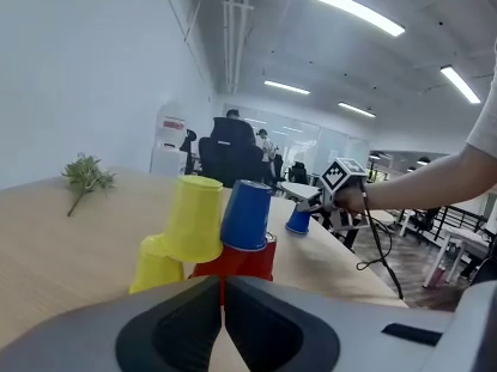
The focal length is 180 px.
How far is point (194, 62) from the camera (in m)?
2.27
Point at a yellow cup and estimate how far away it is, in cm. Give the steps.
Pixel: (193, 235)
Endpoints: (192, 176), (192, 261)
Size in the image = 261 - 176 = 85 px
True size ~ 8.2 cm
Depth = focal length * true size / size in the image = 180 * 8.2 / 85 = 17.4 cm
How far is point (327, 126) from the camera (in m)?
4.80
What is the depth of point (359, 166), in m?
0.36
